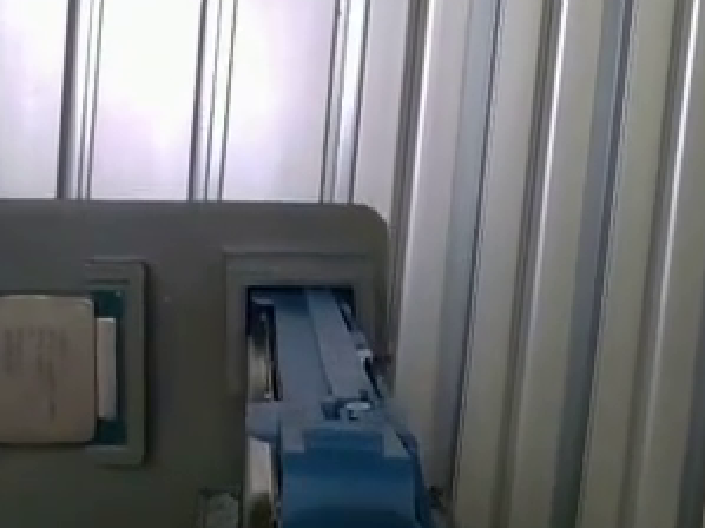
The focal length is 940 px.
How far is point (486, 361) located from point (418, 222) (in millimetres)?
47

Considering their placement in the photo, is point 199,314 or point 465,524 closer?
point 199,314

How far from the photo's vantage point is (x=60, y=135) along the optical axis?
26.1 centimetres

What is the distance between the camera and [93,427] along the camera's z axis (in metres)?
0.25

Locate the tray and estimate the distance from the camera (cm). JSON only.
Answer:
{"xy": [201, 255], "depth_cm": 26.2}

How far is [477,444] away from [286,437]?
15.9cm

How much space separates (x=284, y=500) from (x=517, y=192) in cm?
17.2

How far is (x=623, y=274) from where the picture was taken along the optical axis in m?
0.29

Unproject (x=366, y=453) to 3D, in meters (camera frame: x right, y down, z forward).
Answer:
(0.002, 0.026, 0.132)

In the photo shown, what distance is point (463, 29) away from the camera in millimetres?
274

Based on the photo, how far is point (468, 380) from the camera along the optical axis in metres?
0.28

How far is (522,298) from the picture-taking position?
0.28m

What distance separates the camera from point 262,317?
23.9cm

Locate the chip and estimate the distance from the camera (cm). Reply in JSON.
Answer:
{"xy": [29, 366], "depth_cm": 24.8}

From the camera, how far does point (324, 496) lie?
5.08 inches

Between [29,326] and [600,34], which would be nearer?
[29,326]

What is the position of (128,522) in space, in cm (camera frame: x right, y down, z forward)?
(-6.6, 7.6, 26.9)

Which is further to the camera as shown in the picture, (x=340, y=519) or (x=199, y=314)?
(x=199, y=314)

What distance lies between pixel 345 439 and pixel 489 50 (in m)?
0.17
